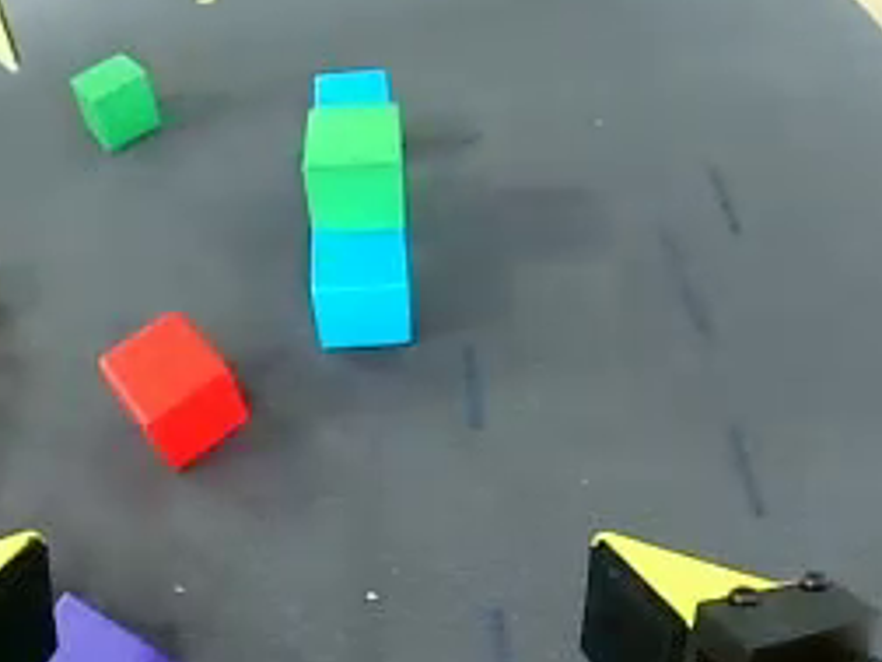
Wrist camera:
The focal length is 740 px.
If the red cube located at (169, 380) were picked up and set down at the green cube located at (358, 180), it would have traveled across the image to the right.
Along the image's vertical axis, the red cube located at (169, 380) is displaced from the green cube located at (358, 180) in this direction: down.
